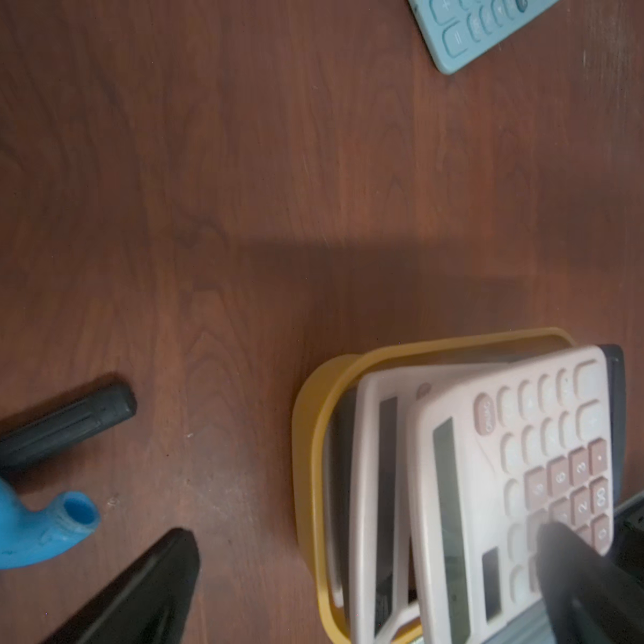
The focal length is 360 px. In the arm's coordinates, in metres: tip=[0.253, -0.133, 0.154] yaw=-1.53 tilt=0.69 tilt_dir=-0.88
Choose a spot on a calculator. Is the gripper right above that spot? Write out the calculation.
Calculator: pixel (508, 448)
Going straight down, the gripper lands at: (236, 407)
Error right in the image ≈ 0.086 m
Error up in the image ≈ -0.003 m
Image right, in the arm's axes = (cos(yaw), sin(yaw)) = (cos(-1.53), sin(-1.53)) = (0.041, -0.999)
Image up, in the arm's axes = (-sin(yaw), cos(yaw)) = (0.999, 0.041)
Move = error right × image right + error up × image up = 0.086 × (0.041, -0.999) + (-0.003) × (0.999, 0.041) = (0.001, -0.086) m
New position = tip + move = (0.253, -0.133) + (0.001, -0.086) = (0.254, -0.219) m
Length of the move = √(0.001² + (-0.086)²) = 0.086 m
Lined up (within 0.02 m)? 0.086 ≥ 0.02, so no
